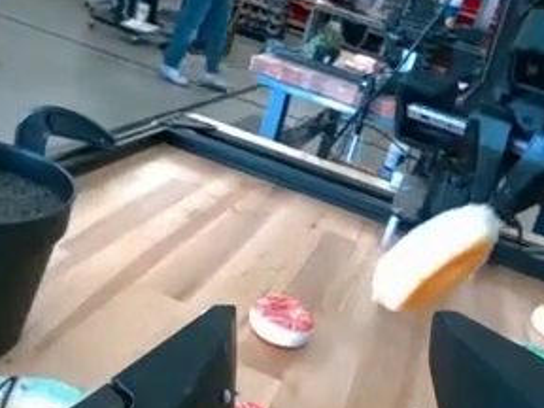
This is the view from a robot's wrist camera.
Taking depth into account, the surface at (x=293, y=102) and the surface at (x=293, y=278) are 62.9 inches apart.
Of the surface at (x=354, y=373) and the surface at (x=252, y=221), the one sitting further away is the surface at (x=252, y=221).
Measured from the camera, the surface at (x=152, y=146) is 30.4 inches away.
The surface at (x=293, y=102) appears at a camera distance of 82.1 inches.
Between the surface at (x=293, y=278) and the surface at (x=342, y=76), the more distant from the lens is the surface at (x=342, y=76).
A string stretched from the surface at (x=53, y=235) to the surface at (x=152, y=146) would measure 17.7 inches.
